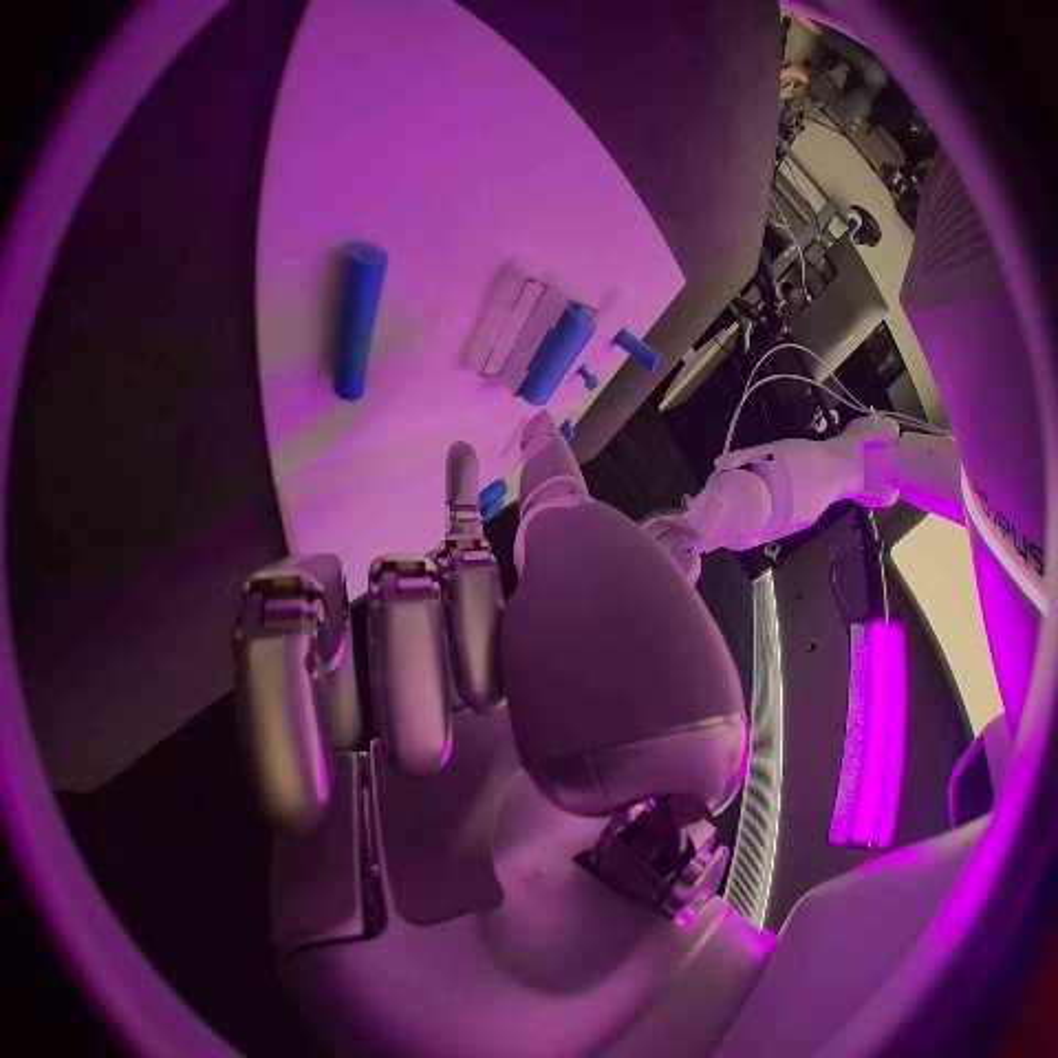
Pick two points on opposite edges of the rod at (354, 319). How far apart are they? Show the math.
Physical size: about 4.8 cm
Opposite edges: (340, 397), (368, 243)
Size in pixels = sqrt((368 - 340)^2 + (397 - 243)^2) = 157 px
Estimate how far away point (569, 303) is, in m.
0.150
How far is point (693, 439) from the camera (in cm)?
203.0
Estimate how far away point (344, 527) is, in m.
0.197
